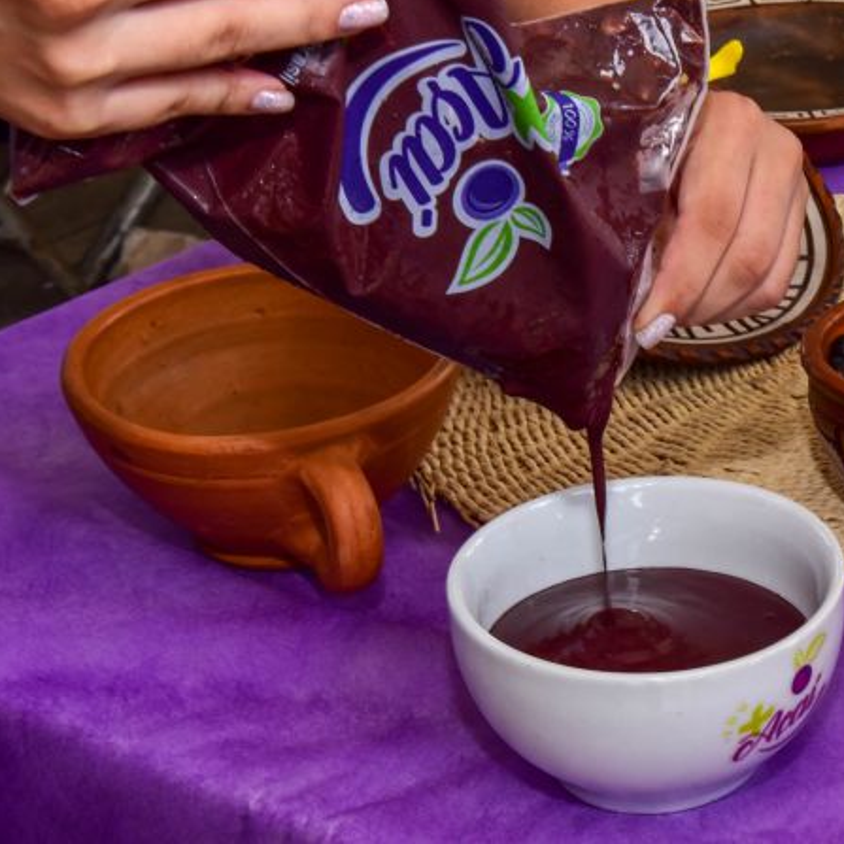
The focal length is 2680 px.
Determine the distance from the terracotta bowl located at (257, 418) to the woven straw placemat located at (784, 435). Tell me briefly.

Approximately 0.219 m.

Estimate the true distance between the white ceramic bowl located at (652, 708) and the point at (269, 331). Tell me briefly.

Estimated: 0.304 m.

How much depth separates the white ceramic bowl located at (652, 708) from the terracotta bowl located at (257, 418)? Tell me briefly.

0.219 m farther.

